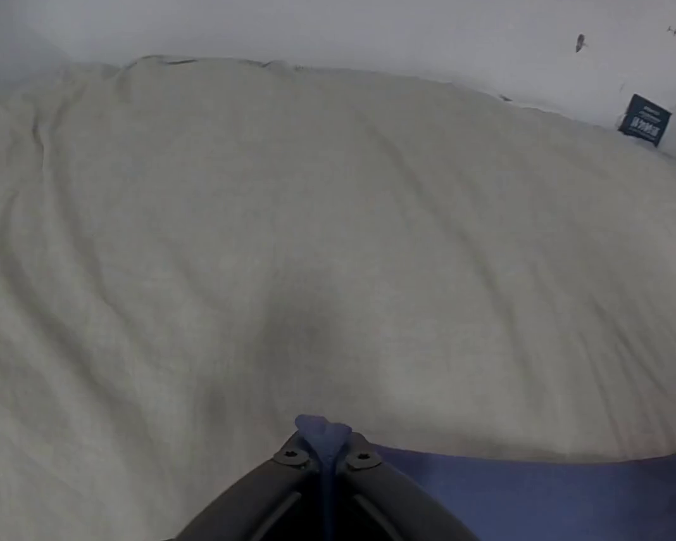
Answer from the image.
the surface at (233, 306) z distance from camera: 22.7 cm
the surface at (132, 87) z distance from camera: 48.5 cm
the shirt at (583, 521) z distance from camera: 14.7 cm
